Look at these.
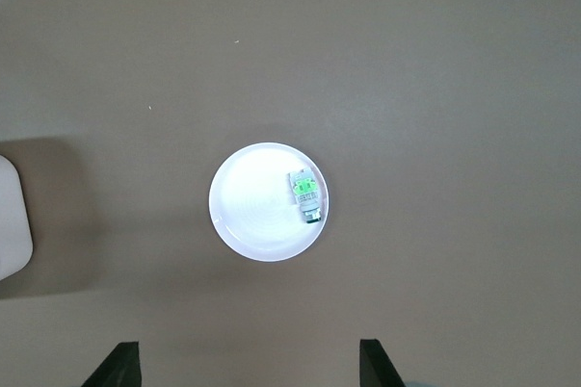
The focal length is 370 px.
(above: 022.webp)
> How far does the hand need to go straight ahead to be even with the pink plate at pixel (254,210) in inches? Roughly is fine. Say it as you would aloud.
seventeen inches
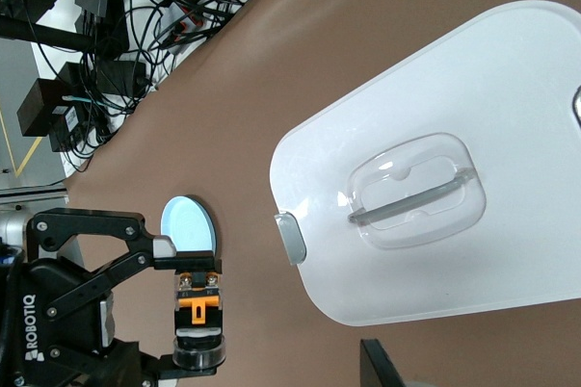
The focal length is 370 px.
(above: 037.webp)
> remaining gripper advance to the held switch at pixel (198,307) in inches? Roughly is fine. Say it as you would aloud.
three inches
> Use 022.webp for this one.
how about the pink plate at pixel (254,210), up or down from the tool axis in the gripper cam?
up
